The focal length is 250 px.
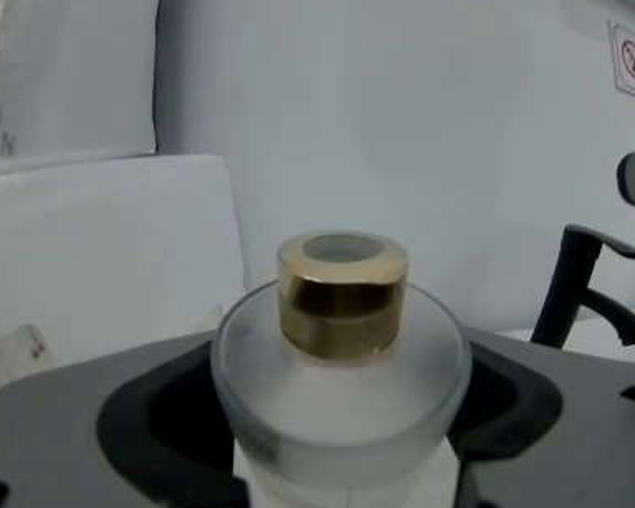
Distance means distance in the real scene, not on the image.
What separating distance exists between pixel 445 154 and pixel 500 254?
15.5 centimetres

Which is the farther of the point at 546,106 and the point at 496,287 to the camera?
the point at 496,287

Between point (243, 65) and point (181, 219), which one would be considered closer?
point (181, 219)

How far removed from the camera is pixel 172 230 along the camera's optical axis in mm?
201

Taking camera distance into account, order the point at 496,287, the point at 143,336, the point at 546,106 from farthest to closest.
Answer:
the point at 496,287, the point at 546,106, the point at 143,336

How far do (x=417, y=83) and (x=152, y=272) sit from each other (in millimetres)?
324

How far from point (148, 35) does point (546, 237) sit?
546 millimetres

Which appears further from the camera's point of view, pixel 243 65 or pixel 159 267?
pixel 243 65

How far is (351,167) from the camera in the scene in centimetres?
27.7

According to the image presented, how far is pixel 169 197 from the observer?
194 mm

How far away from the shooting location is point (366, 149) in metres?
0.267

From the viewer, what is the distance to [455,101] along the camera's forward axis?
227 millimetres

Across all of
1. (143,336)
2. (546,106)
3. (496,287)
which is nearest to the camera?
(143,336)

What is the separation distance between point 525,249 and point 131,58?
51.4cm

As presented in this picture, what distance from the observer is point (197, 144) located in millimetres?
296

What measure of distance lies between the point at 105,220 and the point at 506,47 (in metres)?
0.436

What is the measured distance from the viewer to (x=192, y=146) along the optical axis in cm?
29.9

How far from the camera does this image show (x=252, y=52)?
0.789ft

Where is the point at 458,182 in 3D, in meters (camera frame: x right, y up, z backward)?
(0.170, 0.081, -0.263)

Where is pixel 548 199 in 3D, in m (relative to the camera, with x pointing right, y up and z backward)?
(0.306, 0.060, -0.249)

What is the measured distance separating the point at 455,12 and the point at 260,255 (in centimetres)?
40.2

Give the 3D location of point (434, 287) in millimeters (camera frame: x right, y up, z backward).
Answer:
(155, -48, -319)

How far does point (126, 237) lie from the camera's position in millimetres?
158
